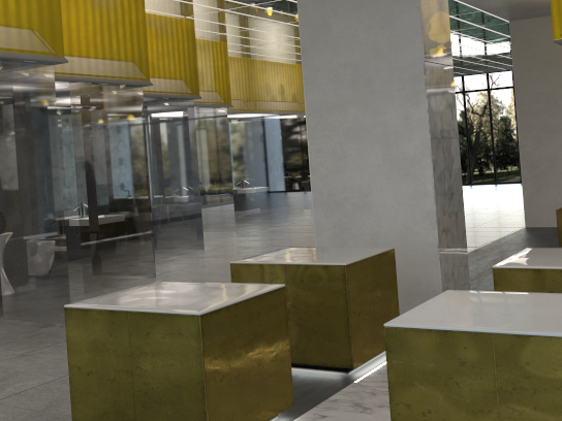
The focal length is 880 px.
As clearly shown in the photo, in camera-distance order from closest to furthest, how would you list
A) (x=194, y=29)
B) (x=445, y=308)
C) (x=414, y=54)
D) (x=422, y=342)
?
1. (x=422, y=342)
2. (x=445, y=308)
3. (x=414, y=54)
4. (x=194, y=29)

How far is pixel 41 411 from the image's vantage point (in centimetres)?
823

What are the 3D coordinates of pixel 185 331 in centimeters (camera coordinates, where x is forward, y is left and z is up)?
(676, 72, -92)

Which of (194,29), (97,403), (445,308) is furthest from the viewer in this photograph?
(194,29)

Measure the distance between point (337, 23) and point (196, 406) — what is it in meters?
7.09

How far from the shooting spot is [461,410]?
6.00 metres

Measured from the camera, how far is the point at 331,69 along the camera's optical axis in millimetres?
12548

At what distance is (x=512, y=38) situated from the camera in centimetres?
2517

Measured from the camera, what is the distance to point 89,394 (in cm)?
718

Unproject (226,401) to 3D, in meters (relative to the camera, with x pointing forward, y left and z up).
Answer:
(7.02, 0.44, -1.47)

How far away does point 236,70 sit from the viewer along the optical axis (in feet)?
104

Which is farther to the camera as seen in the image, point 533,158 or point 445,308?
point 533,158

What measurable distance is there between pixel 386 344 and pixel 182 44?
1689 centimetres

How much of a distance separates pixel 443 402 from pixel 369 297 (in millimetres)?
3955

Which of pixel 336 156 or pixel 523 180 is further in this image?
pixel 523 180

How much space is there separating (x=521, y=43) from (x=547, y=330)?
2039 centimetres

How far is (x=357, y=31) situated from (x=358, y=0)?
1.34 feet

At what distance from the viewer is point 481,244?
21.7 m

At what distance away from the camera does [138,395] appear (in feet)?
22.9

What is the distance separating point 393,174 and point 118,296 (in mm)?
5630

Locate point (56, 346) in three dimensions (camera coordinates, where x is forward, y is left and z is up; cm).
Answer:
(1121, 286, -178)

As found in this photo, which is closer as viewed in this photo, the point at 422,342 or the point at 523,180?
the point at 422,342

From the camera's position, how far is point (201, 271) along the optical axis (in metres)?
18.4
